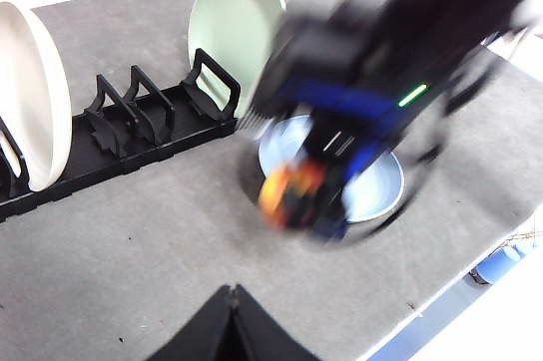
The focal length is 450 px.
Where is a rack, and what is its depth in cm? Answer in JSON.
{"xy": [122, 137], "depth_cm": 60.5}
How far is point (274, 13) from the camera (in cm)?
56.9
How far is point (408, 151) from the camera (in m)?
0.684
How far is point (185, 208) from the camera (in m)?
0.561
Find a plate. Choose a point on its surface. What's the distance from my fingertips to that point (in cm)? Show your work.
Where the fingertips would meet: pixel (234, 316), depth: about 12.3 cm
Plate: pixel (27, 87), depth: about 52.8 cm
Ahead = object depth - fingertip depth = 52.8 - 12.3 = 40.5 cm
Right of the fingertips: about -23.7 cm
Down from the fingertips: about -17.0 cm
Straight-line distance = sqrt(ahead^2 + right^2 + down^2) = sqrt(40.5^2 + (-23.7)^2 + (-17.0)^2) = 49.9 cm
